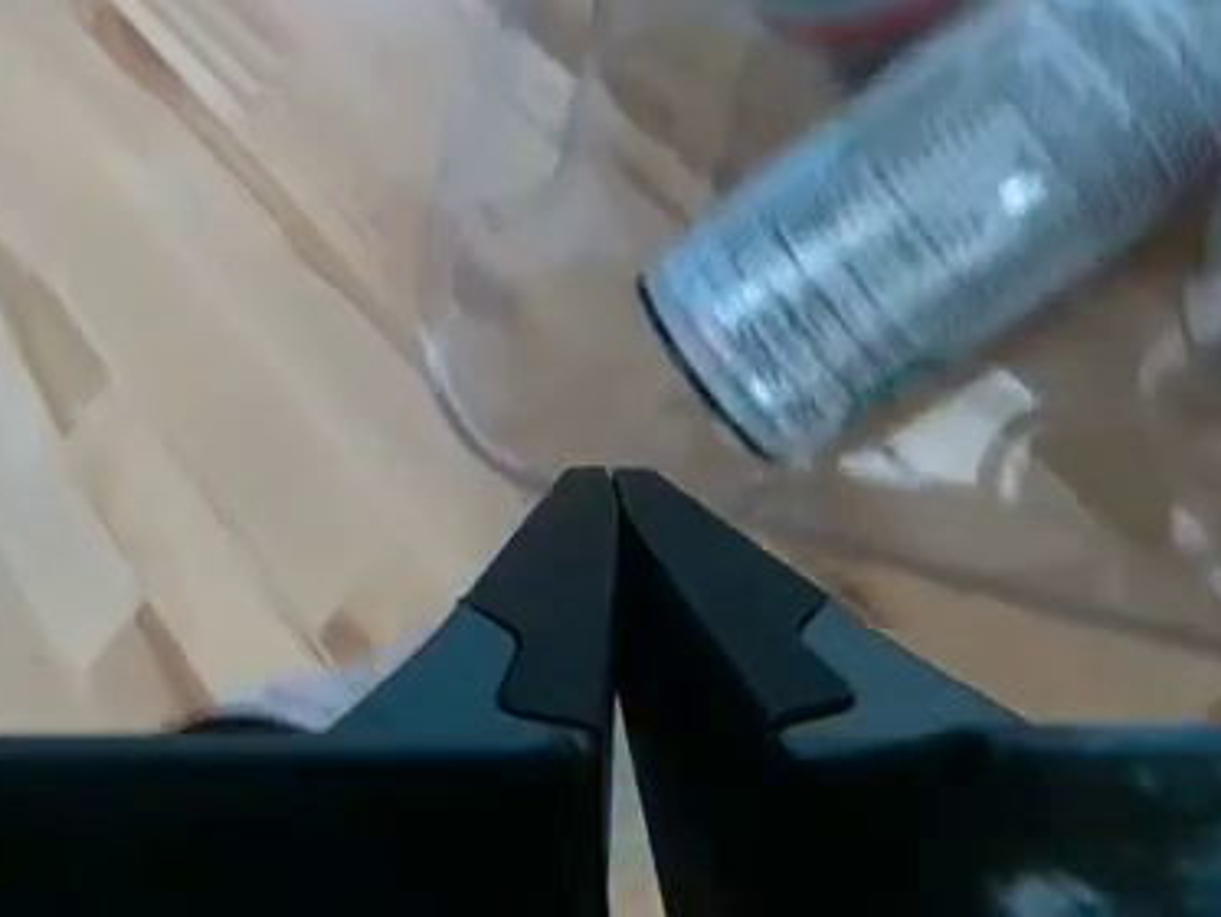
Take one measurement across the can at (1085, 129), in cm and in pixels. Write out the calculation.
True size ~ 4.9 cm
Edges: (992, 7), (1154, 221)
Size in the image = sqrt((1154 - 992)**2 + (221 - 7)**2) = 268 px
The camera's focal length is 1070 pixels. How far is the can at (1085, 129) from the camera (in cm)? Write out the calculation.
Depth = focal length * true size / size in the image = 1070 * 4.9 / 268 = 19.6 cm
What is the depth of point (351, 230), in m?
0.337
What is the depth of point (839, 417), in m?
0.207
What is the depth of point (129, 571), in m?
0.362
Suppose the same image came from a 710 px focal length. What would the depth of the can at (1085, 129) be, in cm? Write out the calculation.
Depth = focal length * true size / size in the image = 710 * 4.9 / 268 = 13.0 cm
